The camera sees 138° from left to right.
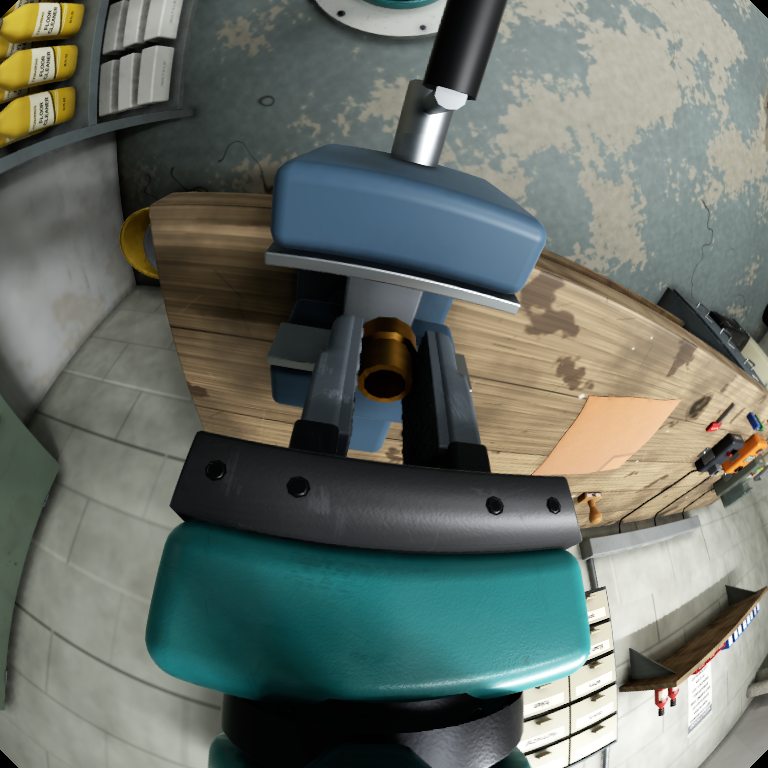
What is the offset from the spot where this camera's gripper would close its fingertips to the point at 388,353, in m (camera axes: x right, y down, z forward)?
(0.001, -0.001, -0.014)

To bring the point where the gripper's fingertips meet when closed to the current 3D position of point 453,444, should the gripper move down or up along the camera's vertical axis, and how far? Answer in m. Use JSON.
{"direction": "down", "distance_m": 0.026}

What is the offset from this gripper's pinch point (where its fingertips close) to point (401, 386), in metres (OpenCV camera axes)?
(0.006, 0.011, -0.006)

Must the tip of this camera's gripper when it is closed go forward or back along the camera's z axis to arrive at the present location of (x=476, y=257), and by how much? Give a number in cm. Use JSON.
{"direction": "back", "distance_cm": 1.8}

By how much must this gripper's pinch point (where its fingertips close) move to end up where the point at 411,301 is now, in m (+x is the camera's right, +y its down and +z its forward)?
(0.016, -0.037, 0.049)

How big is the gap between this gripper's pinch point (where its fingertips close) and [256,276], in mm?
191

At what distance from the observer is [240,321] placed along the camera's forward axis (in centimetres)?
29.4

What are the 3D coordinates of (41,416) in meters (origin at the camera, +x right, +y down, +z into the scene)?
(-1.178, 0.112, 0.638)

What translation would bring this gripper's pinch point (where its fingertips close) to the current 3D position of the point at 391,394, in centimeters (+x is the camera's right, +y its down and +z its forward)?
(0.3, 1.4, -0.5)

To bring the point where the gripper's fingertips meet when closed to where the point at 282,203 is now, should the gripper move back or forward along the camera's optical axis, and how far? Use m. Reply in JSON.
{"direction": "back", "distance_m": 0.032}

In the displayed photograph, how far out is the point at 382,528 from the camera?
0.06m

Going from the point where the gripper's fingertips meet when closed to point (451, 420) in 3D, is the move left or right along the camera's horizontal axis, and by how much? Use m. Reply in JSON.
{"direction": "right", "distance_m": 0.019}

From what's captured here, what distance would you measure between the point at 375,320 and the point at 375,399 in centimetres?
3.2

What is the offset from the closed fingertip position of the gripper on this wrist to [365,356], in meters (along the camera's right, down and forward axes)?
(-0.007, 0.000, -0.011)

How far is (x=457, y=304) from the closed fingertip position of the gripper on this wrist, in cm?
17.2

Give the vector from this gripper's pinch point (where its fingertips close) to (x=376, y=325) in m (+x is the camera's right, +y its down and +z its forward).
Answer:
(-0.003, -0.013, -0.006)

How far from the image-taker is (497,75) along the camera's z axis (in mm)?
625

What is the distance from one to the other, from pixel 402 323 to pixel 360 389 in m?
0.03

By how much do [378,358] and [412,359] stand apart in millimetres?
21

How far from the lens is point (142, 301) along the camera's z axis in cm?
111.8
